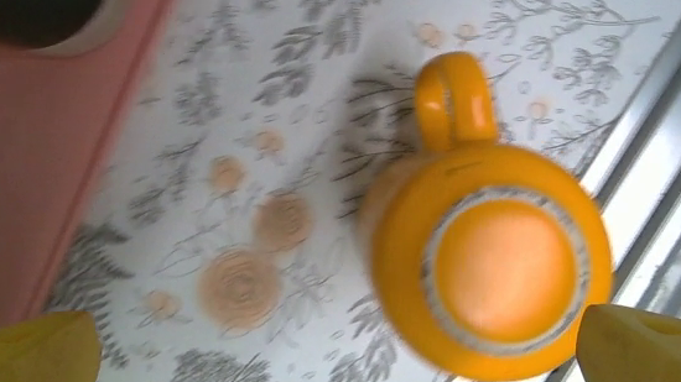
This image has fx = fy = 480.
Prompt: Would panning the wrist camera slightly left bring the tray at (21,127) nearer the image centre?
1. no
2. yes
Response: 2.

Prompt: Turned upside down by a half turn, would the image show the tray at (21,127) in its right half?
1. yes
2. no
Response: 1.

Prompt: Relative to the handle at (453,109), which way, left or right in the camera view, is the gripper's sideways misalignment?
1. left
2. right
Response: 1.

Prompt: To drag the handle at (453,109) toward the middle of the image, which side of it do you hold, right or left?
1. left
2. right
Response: 1.

